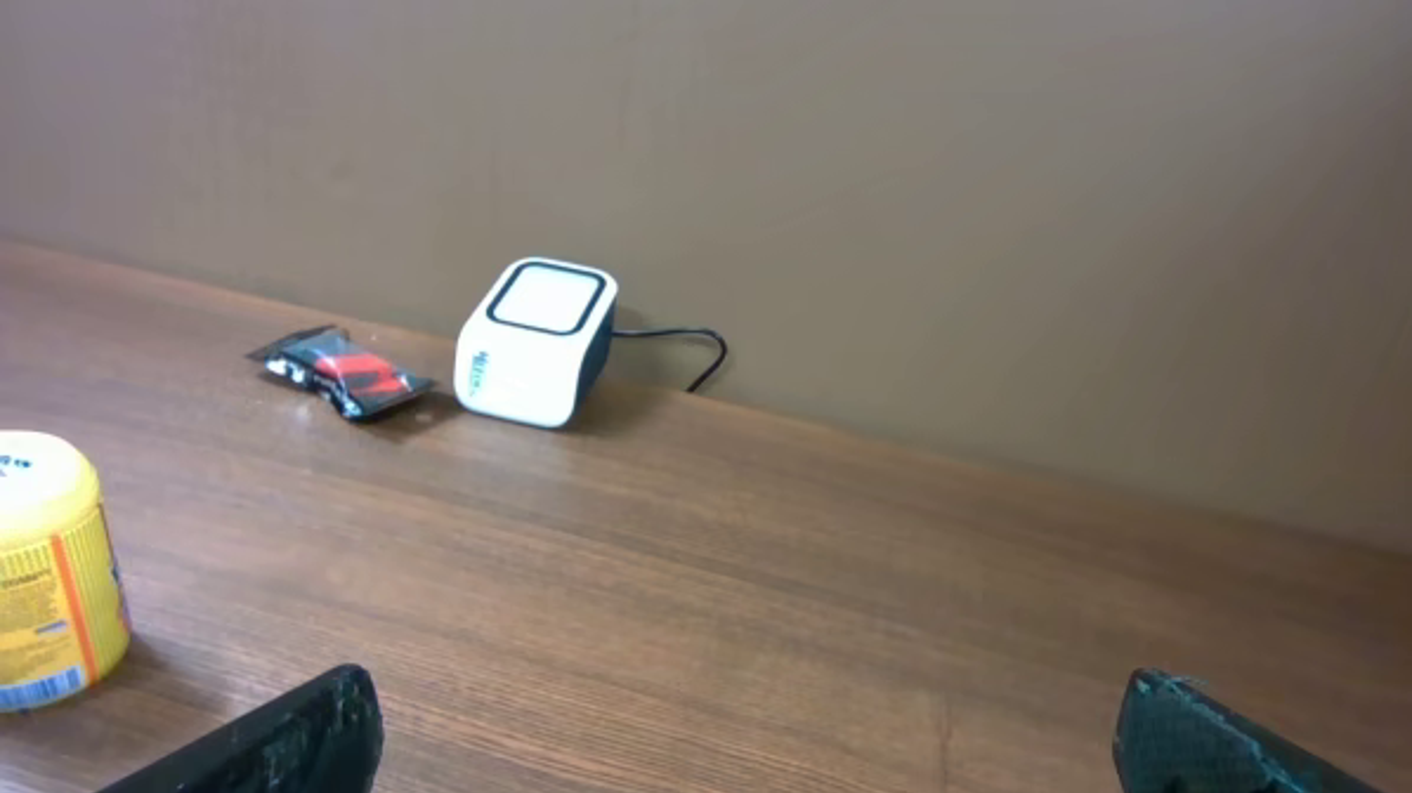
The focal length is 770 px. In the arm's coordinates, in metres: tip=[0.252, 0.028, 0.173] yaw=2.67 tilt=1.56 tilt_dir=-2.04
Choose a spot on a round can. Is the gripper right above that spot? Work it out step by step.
Round can: pixel (64, 624)
Spot straight below the gripper: below the picture
Error right in the picture ≈ -0.227 m
Error up in the picture ≈ 0.146 m
Picture right, in the arm's axes = (cos(yaw), sin(yaw)) = (cos(2.67), sin(2.67)) = (-0.891, 0.454)
Picture up, in the arm's axes = (-sin(yaw), cos(yaw)) = (-0.454, -0.891)
Move = error right × picture right + error up × picture up = -0.227 × (-0.891, 0.454) + 0.146 × (-0.454, -0.891) = (0.136, -0.233) m
Goal = tip + move = (0.252, 0.028) + (0.136, -0.233) = (0.388, -0.205) m
Distance to move = √(0.136² + (-0.233)²) = 0.270 m
Lined up (within 0.02 m)? 0.270 ≥ 0.02, so no
